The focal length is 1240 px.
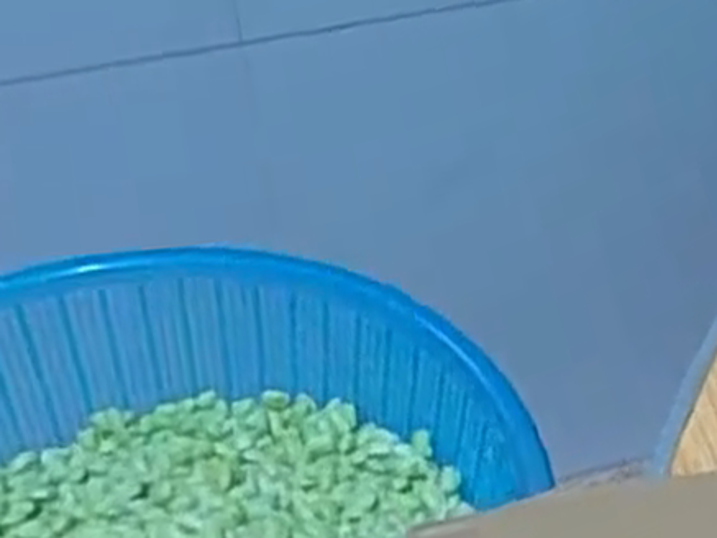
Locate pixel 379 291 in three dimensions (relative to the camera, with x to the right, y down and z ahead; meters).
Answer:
(0.012, 0.012, 0.669)

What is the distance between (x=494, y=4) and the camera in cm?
87.1

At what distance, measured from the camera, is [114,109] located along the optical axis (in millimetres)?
883

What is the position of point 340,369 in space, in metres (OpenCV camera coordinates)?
(-0.009, 0.056, 0.704)

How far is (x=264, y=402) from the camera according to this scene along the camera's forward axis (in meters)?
0.71

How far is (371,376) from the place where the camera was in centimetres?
69.9

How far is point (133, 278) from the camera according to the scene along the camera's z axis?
0.69 meters

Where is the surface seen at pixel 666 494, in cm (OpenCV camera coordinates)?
(8.9, 6.5, 35.3)

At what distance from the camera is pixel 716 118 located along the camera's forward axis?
1112mm

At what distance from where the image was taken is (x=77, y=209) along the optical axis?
0.97m

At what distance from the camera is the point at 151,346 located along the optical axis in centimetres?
71.0

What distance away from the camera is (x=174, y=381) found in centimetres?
72.1
